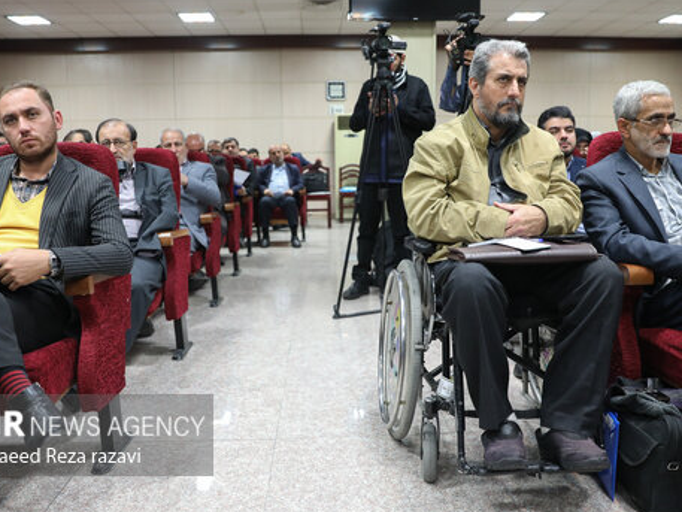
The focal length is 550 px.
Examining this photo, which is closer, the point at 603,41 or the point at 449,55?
the point at 449,55

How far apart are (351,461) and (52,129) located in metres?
1.41

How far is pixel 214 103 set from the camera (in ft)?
30.9

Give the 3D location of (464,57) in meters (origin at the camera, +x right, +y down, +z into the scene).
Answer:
(0.55, -0.89, 2.44)

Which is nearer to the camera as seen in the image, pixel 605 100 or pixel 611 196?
pixel 611 196

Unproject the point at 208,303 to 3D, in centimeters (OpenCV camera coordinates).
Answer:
(-89, 32, 369)

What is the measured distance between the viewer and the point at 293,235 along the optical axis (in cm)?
636

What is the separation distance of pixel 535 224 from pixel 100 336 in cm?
129

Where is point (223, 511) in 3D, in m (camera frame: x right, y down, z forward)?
(-0.31, 0.67, 1.43)

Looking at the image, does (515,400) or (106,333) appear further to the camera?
(515,400)

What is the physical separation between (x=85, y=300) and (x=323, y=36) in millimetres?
8548

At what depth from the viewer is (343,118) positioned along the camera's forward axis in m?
9.12

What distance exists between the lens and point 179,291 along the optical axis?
103 inches

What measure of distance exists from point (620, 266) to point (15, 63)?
10453 millimetres

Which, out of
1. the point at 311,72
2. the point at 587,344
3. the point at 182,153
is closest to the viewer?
the point at 587,344

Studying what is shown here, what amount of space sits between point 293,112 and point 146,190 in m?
7.15

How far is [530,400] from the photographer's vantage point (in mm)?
2071

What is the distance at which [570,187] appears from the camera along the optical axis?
5.64ft

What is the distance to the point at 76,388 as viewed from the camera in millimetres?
1632

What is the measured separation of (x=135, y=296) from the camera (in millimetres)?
2339

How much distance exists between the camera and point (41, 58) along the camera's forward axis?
30.2 ft

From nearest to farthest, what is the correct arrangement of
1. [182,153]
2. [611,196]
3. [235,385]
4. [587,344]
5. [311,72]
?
[587,344] → [611,196] → [235,385] → [182,153] → [311,72]

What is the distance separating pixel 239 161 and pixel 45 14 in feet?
14.1
